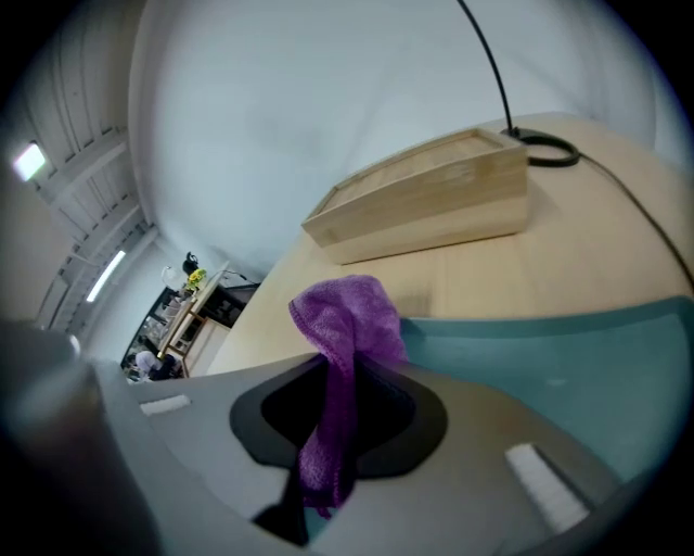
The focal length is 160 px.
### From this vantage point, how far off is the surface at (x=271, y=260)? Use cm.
I'd estimate 142.6 centimeters.

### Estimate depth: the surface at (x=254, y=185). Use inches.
32.7 inches, roughly.

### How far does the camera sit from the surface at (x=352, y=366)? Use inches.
Roughly 3.8 inches.

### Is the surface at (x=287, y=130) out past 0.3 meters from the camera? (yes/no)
yes

